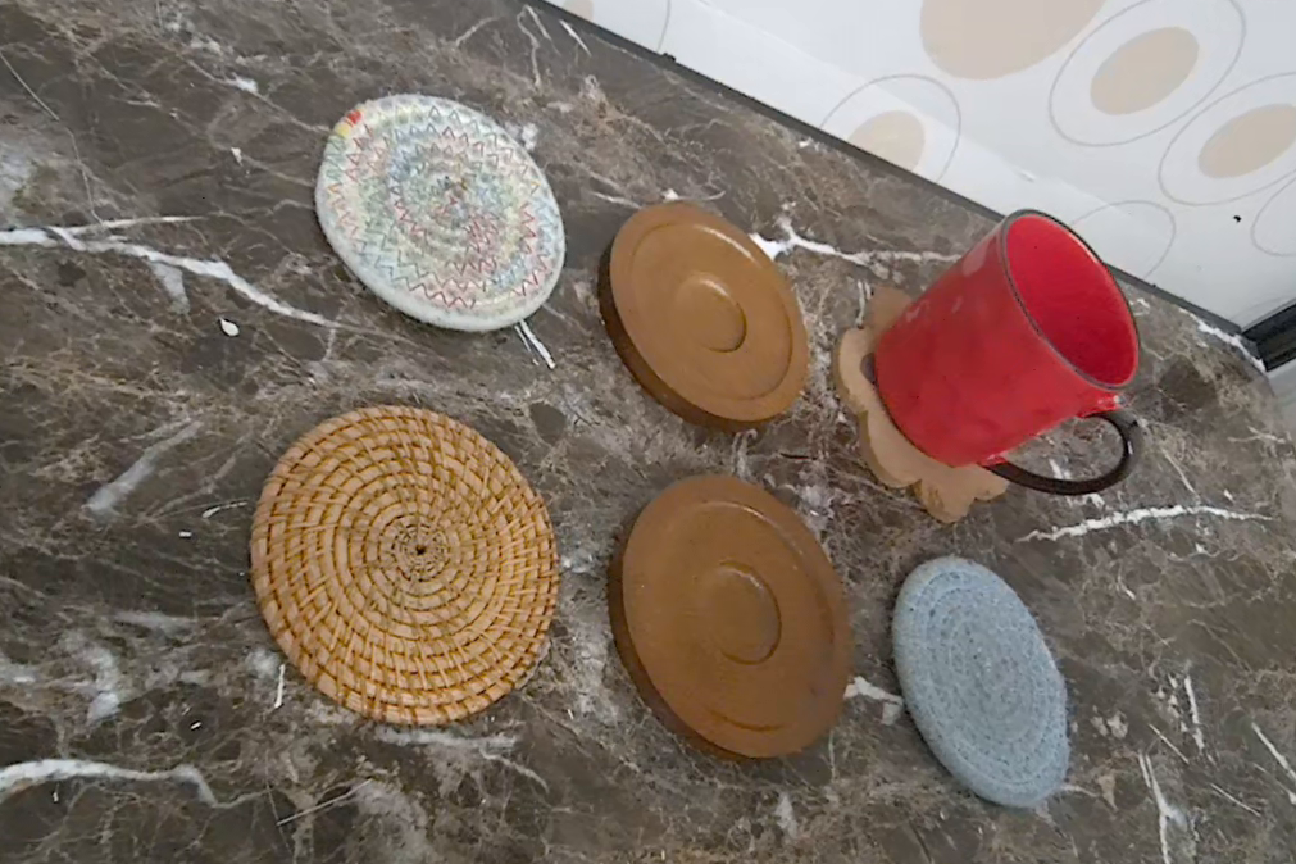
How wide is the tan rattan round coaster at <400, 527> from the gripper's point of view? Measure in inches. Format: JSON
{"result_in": 4.1}
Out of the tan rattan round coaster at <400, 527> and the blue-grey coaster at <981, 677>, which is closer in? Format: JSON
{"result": "tan rattan round coaster"}
